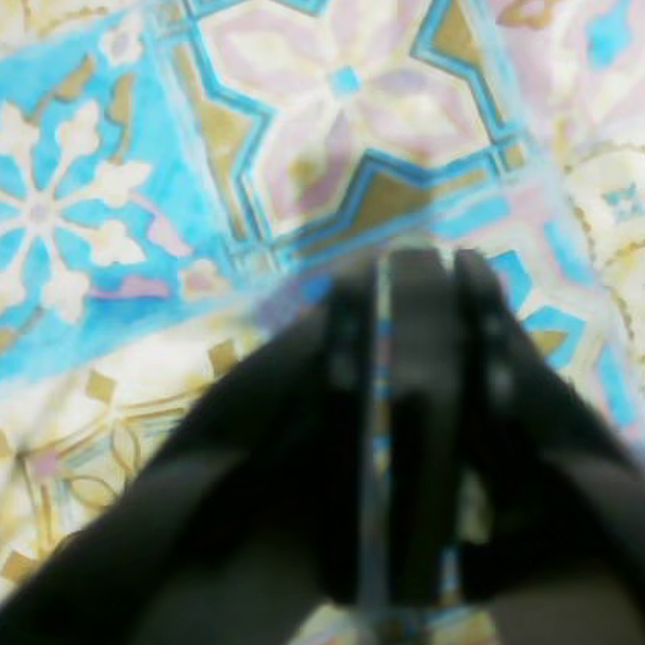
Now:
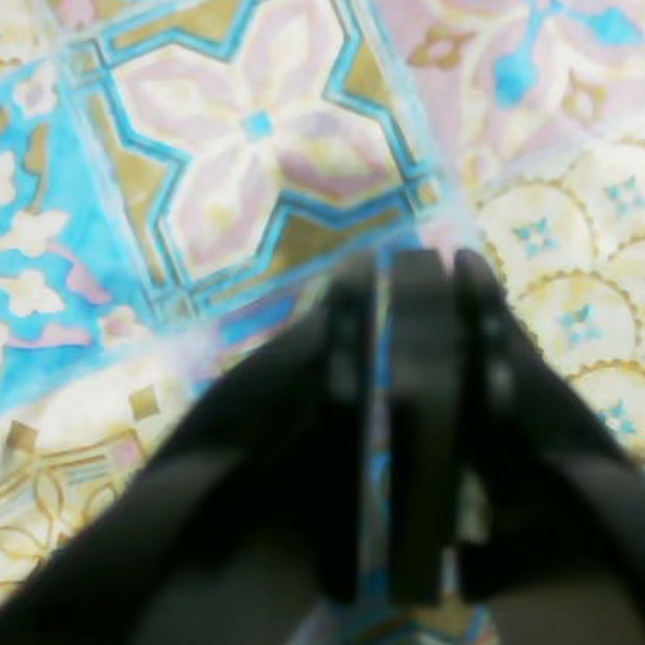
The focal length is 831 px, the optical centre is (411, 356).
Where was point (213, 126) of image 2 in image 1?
[299, 80]
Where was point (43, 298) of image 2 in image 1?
[124, 249]
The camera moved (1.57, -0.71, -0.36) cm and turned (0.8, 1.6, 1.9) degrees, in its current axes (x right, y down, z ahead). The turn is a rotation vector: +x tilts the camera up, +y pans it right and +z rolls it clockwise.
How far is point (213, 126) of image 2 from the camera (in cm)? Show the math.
In image 1: (299, 80)
Lens distortion: small
With the camera's turn undone = (299, 80) rotated by (-0.8, -1.6, -1.9) degrees = (267, 96)
Parallax in x = 267 - 213 = 54 px
Pixels from centre = 267 - 411 = -144 px
Depth = (focal length * move right - pixels from centre * move ahead) / parallax = (831 * 1.57 - (-144) * (-0.36)) / 54 = (1304.67 - 51.84) / 54 = 1252.83 / 54 = 23.2 cm
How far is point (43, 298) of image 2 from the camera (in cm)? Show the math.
In image 1: (124, 249)
Lens distortion: small
With the camera's turn undone = (124, 249) rotated by (-0.8, -1.6, -1.9) degrees = (95, 270)
Parallax in x = 95 - 43 = 52 px
Pixels from centre = 95 - 411 = -316 px
Depth = (focal length * move right - pixels from centre * move ahead) / parallax = (831 * 1.57 - (-316) * (-0.36)) / 52 = (1304.67 - 113.76) / 52 = 1190.91 / 52 = 22.9 cm
